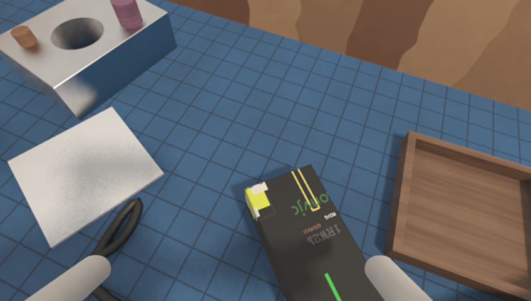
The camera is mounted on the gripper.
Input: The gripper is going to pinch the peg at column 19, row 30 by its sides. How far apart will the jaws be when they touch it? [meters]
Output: Approximately 0.013 m.
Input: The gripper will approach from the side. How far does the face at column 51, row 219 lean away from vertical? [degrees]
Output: Approximately 90 deg.
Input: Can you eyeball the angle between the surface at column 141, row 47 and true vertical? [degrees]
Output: Approximately 0 deg.
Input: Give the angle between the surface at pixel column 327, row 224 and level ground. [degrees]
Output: Approximately 0 deg.
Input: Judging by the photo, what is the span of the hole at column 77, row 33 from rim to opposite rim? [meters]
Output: Approximately 0.042 m.
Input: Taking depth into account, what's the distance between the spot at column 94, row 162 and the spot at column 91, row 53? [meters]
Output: Approximately 0.086 m.
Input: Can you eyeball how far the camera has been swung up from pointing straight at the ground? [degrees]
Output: Approximately 31 deg.
